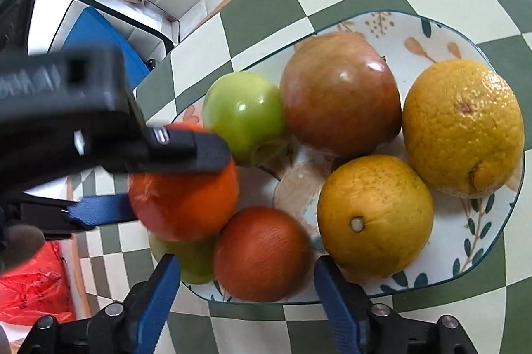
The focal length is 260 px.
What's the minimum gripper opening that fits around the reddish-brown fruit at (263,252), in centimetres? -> 4.7
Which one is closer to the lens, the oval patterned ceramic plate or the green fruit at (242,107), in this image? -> green fruit
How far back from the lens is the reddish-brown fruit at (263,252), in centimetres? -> 11.3
